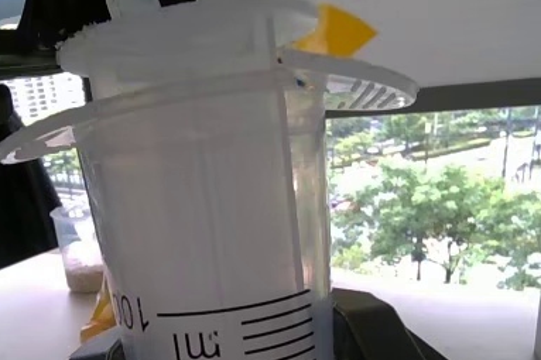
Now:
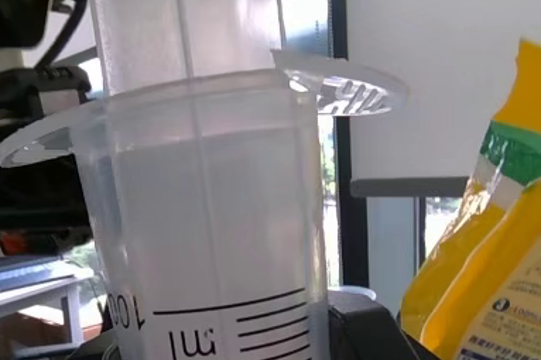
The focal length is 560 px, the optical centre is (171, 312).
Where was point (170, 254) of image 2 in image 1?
moved
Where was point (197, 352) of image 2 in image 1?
moved
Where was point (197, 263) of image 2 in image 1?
moved
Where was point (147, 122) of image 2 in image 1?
moved
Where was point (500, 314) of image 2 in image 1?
hidden
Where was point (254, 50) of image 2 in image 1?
moved
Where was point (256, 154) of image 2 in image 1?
moved
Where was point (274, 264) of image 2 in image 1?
moved
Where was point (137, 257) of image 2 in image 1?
moved
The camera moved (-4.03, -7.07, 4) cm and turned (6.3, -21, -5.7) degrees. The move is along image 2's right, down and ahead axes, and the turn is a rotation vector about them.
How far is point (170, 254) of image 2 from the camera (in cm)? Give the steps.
Match in image 1: it moved, so can't triangulate
Depth by eye: about 7.4 cm
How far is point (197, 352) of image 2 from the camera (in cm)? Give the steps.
Match in image 1: it moved, so can't triangulate
Depth by eye: about 7.6 cm
